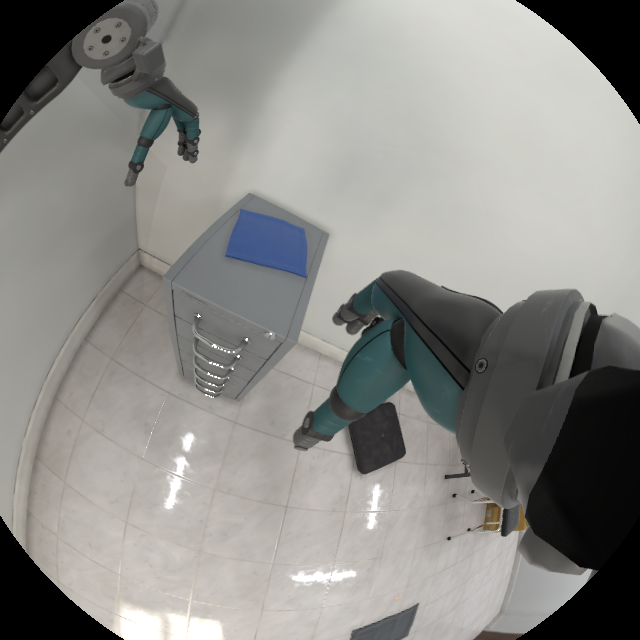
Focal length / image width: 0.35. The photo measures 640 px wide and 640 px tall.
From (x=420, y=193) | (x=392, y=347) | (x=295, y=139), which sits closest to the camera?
(x=392, y=347)

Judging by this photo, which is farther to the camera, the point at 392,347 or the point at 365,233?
the point at 365,233

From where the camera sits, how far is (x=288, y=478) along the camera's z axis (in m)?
0.78

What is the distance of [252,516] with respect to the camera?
0.62 meters

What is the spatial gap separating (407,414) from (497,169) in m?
1.35

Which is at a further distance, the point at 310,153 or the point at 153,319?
the point at 153,319

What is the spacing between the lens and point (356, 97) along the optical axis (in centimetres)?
34.0

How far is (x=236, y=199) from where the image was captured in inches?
24.08

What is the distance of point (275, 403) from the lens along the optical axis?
93.8 cm

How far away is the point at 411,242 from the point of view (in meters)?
0.63

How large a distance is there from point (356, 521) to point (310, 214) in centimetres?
131.7

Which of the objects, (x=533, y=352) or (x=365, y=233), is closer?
(x=533, y=352)

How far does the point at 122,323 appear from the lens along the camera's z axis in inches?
28.79

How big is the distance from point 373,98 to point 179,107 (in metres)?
0.44

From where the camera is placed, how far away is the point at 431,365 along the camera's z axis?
61mm

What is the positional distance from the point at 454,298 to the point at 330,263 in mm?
711

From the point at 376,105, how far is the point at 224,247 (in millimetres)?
491

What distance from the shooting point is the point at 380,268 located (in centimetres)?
73.1

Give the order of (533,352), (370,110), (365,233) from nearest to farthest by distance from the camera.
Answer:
(533,352) < (370,110) < (365,233)

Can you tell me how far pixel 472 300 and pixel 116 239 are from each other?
1.10 meters

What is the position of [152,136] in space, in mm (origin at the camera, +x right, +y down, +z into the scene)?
(-194, -213, 147)

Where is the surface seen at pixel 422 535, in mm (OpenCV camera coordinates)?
(636, 1337, 838)

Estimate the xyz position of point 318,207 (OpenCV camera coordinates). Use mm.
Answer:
(-4, -327, 602)
